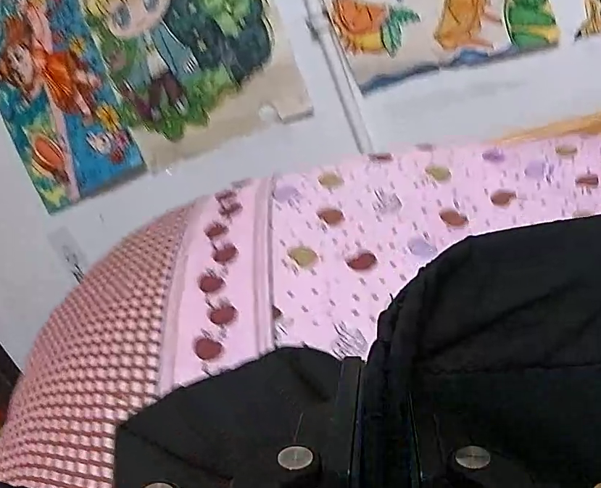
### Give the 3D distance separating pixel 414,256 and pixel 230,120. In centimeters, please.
37 centimeters

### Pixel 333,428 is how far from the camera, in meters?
0.08 meters

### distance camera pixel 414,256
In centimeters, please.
29 centimeters

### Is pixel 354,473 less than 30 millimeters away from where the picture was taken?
No

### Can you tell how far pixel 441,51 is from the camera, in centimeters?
48 centimeters

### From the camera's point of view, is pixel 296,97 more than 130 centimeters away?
No

